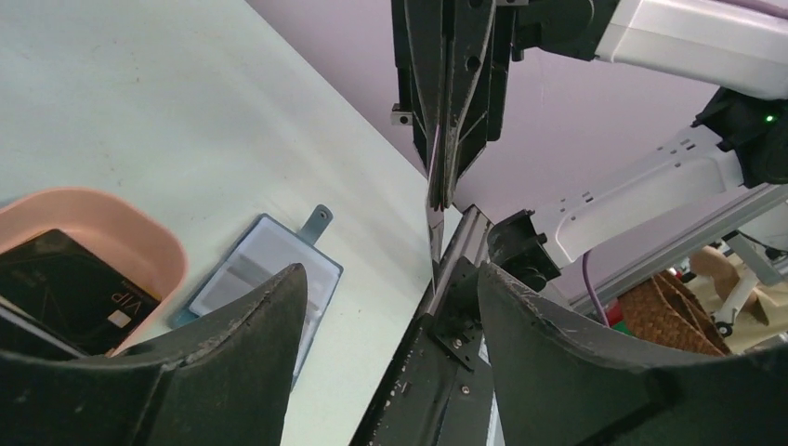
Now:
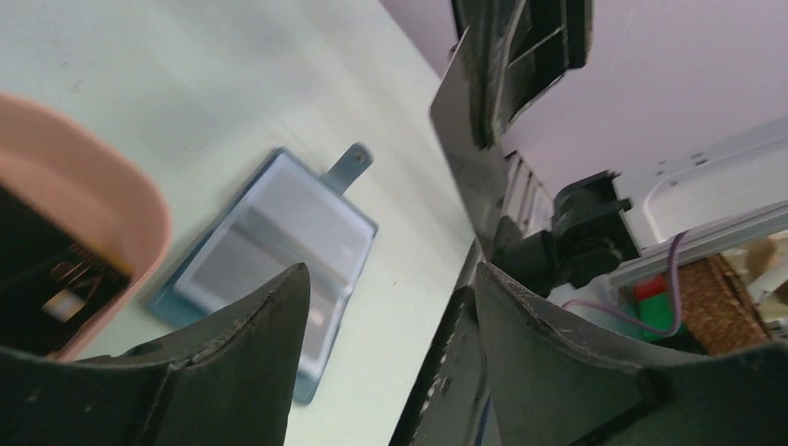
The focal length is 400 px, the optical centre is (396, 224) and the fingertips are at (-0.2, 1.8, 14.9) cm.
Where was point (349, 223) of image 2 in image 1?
[319, 265]
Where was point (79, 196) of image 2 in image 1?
[126, 252]
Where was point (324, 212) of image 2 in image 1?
[299, 257]
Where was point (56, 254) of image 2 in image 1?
[113, 287]
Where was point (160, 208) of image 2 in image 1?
[180, 252]
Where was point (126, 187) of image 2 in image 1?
[158, 241]
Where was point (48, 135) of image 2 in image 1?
[110, 213]
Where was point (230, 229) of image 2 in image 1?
[227, 271]
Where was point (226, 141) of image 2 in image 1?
[223, 211]
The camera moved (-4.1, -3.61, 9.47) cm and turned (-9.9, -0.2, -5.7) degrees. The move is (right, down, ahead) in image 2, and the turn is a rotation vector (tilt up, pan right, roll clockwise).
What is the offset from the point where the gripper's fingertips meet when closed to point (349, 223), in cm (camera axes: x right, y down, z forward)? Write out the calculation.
Same point in image 1: (319, 265)
Lens distortion: small
With the camera's turn undone = (319, 265) rotated by (9.9, 0.2, 5.7) degrees = (320, 188)
Parallax in y = 188 - 223 = -35 px
Pixels from centre = 188 - 224 = -36 px
Depth = (focal length * move down - pixels from centre * move ahead) / parallax = (400 * (-3.61) - (-36) * 9.47) / (-35) = (-1444 - (-340.92)) / (-35) = -1103.08 / (-35) = 31.5 cm
Right of the camera = (x - centre x) * depth / focal length = (349 - 396) * 31.5 / 400 = -3.7 cm
Down from the camera = (y - centre y) * depth / focal length = (223 - 224) * 31.5 / 400 = -0.1 cm
From the fingertips = (right, down, depth) - fingertips = (-3.7, -0.1, 31.5) - (-0.2, 1.8, 14.9) = (-3.5, -1.9, 16.6) cm
Between the fingers? no
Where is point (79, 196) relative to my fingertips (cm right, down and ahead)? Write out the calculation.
Same point in image 1: (126, 252)
Lens distortion: small
With the camera's turn undone = (126, 252) rotated by (9.9, 0.2, 5.7) degrees = (128, 156)
Parallax in x = 128 - 79 = 49 px
Pixels from centre = 128 - 396 = -268 px
Depth = (focal length * move right - pixels from centre * move ahead) / parallax = (400 * (-4.1) - (-268) * 9.47) / 49 = (-1640 - (-2537.96)) / 49 = 897.96 / 49 = 18.3 cm
Right of the camera = (x - centre x) * depth / focal length = (79 - 396) * 18.3 / 400 = -14.5 cm
Down from the camera = (y - centre y) * depth / focal length = (196 - 224) * 18.3 / 400 = -1.3 cm
From the fingertips = (right, down, depth) - fingertips = (-14.5, -1.3, 18.3) - (-0.2, 1.8, 14.9) = (-14.3, -3.1, 3.4) cm
Between the fingers? no
